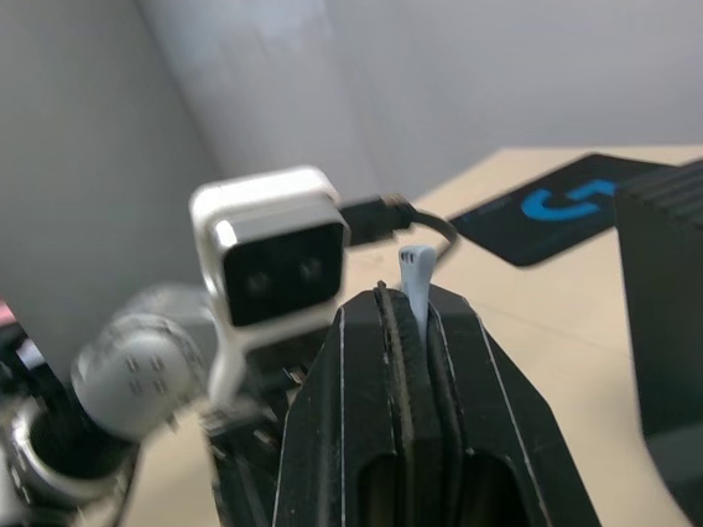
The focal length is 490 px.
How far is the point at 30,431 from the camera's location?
0.249 meters

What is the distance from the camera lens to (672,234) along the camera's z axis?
0.194m

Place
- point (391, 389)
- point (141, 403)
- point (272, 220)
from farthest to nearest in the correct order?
point (141, 403)
point (272, 220)
point (391, 389)

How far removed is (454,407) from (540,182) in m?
0.680

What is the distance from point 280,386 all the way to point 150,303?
10.3 centimetres

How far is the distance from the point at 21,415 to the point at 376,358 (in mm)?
266

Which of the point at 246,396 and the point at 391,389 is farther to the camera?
the point at 246,396

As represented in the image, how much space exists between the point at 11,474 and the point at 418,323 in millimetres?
279

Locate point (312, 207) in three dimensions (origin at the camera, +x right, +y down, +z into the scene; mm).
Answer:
(-12, -18, 155)

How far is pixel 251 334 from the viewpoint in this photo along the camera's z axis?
0.554 feet

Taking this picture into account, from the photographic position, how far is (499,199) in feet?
2.223

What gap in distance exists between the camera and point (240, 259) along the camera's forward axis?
0.482 feet

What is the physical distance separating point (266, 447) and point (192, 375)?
9.0cm

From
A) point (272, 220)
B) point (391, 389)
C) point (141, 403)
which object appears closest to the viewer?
point (391, 389)

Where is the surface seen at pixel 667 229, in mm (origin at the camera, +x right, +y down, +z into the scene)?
(126, -14, 193)

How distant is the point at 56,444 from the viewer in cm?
24.9

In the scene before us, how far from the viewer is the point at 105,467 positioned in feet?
0.861

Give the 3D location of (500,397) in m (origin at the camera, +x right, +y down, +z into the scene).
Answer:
(0.020, 0.018, 0.065)

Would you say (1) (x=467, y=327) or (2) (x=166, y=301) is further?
(2) (x=166, y=301)

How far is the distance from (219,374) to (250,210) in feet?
0.216

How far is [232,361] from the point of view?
0.175m

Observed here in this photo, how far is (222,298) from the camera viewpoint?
0.156 m

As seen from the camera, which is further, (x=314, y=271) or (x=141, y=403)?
(x=141, y=403)
